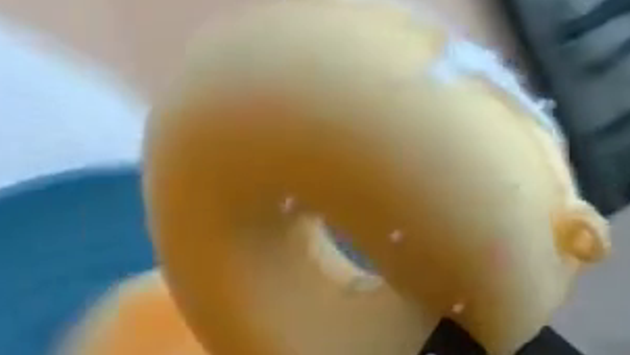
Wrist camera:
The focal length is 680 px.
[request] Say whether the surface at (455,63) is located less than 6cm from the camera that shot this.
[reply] No
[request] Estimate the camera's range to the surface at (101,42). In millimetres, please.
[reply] 237mm
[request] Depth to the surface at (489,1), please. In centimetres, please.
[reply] 42.5cm
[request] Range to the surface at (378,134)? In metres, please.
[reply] 0.091m
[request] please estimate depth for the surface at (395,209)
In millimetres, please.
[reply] 93mm
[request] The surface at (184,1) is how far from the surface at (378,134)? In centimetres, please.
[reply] 19.6cm
